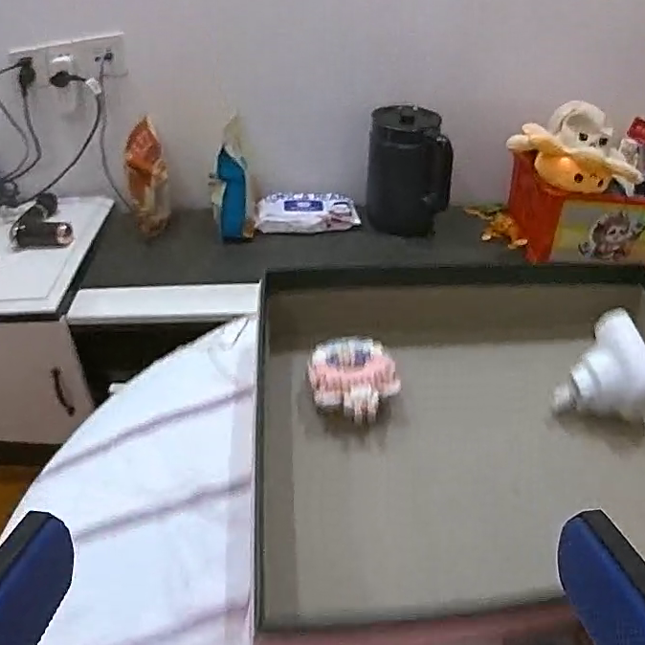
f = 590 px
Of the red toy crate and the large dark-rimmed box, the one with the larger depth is the red toy crate.
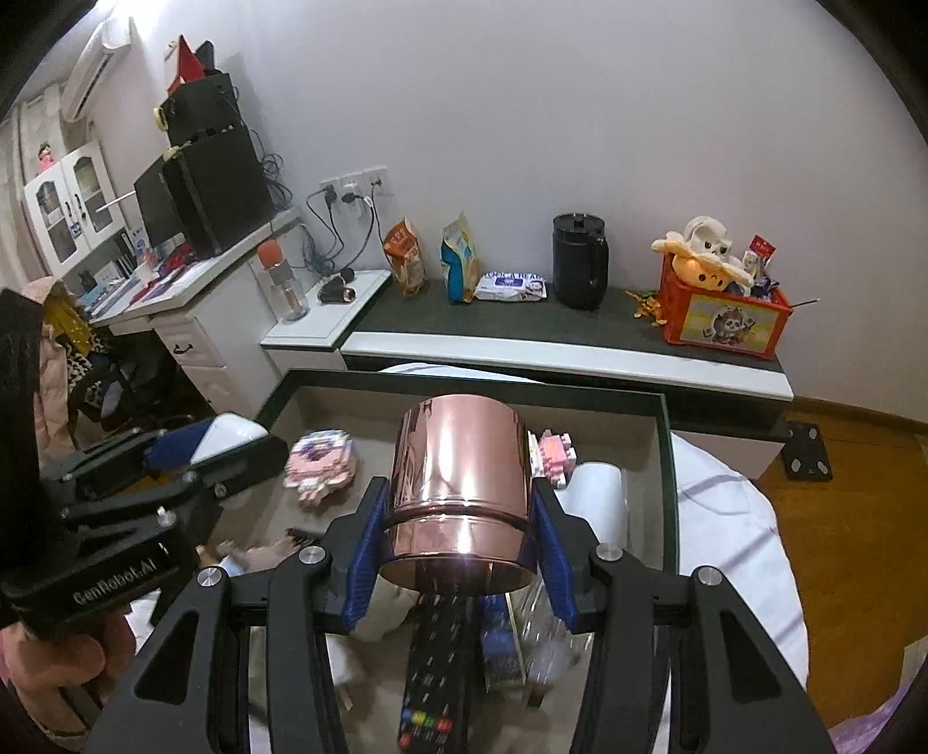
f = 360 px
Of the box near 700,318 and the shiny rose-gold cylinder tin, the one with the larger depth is the box.
